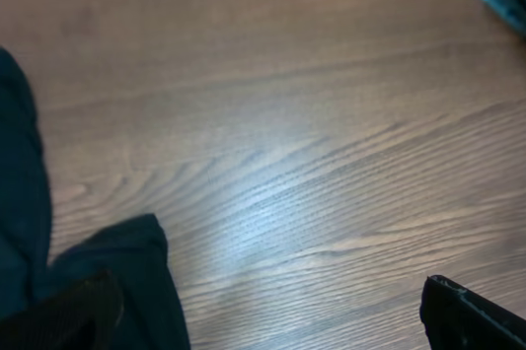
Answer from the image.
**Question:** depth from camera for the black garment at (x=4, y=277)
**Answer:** 275 mm, roughly.

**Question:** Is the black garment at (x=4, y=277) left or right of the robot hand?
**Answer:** Looks like left.

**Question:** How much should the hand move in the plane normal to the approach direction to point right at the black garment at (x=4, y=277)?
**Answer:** Move 231 mm left and 130 mm down.

